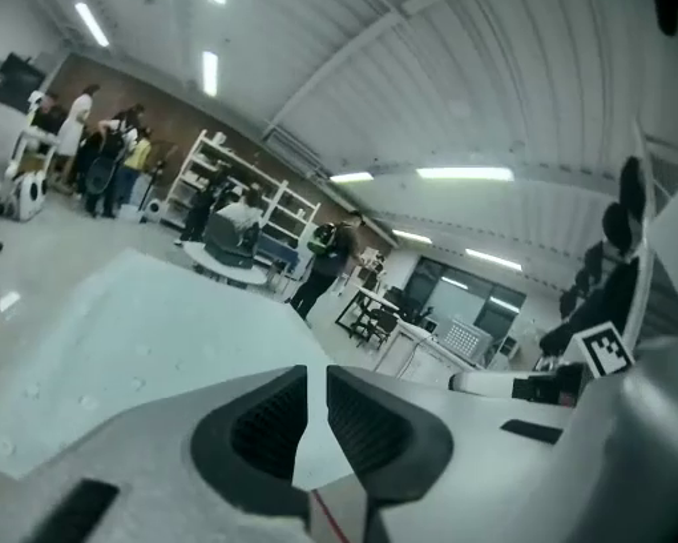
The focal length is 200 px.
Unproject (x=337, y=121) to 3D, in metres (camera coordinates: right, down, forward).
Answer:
(0.017, -2.327, 2.696)

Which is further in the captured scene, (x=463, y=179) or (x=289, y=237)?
(x=289, y=237)

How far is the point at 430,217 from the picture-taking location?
443.0 centimetres

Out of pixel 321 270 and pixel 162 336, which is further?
pixel 321 270

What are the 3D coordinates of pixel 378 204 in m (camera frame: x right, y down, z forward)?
(1.105, -1.854, 5.400)

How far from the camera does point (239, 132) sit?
11.899 feet

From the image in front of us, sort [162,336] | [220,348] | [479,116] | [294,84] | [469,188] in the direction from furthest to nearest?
[469,188]
[294,84]
[479,116]
[220,348]
[162,336]

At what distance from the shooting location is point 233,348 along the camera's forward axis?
0.426 meters

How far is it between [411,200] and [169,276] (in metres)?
4.472

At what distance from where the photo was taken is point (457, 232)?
4.063 metres

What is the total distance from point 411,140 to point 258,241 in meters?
2.411

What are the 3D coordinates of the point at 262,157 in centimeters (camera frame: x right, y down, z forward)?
(-174.0, -267.9, 409.2)

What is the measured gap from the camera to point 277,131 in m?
3.406

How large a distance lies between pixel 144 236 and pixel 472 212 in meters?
5.320

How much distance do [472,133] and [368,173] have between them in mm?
1788

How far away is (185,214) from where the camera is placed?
3211mm

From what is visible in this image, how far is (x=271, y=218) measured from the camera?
14.381ft

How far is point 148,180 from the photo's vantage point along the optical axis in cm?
259.3

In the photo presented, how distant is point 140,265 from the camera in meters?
0.447

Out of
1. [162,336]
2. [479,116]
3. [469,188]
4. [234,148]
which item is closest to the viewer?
[162,336]

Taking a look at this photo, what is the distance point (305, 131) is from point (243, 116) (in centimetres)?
160.0

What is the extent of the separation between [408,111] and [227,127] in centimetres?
387.4

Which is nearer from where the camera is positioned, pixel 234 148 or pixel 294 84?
pixel 294 84
